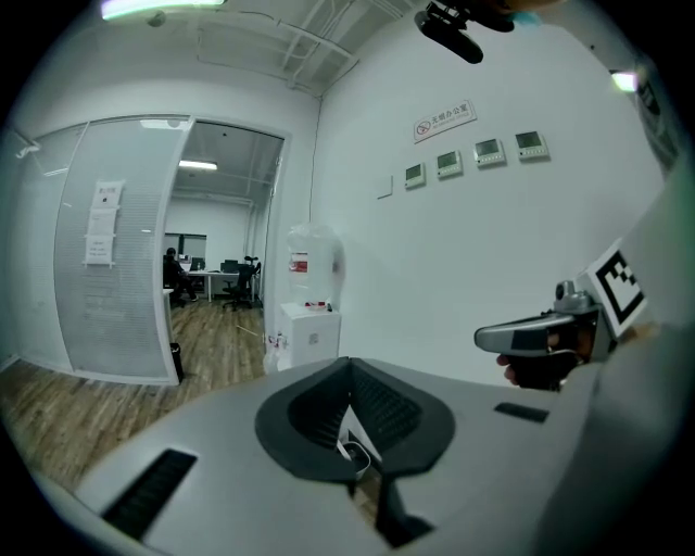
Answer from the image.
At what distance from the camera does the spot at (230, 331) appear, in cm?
222.4 cm

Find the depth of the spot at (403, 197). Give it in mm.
588 mm

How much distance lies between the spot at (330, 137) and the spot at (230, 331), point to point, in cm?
287.2 cm

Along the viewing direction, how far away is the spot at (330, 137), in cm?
110.9 cm

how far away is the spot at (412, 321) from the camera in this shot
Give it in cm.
55.8 cm

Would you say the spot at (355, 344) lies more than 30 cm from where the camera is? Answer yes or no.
Yes

